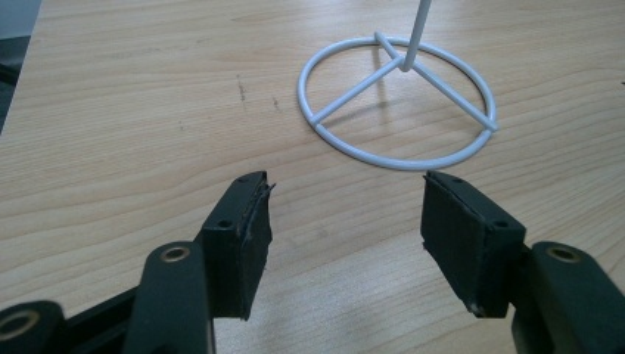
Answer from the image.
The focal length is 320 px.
Is the spot at pixel (193,214) or is the spot at pixel (233,251) the farther one from the camera? The spot at pixel (193,214).
Guess how far the spot at pixel (154,171) is from the lens. (in cm) Approximately 18.0 cm.
what depth is the spot at pixel (600,40) at
(in cm) Approximately 27.8 cm.
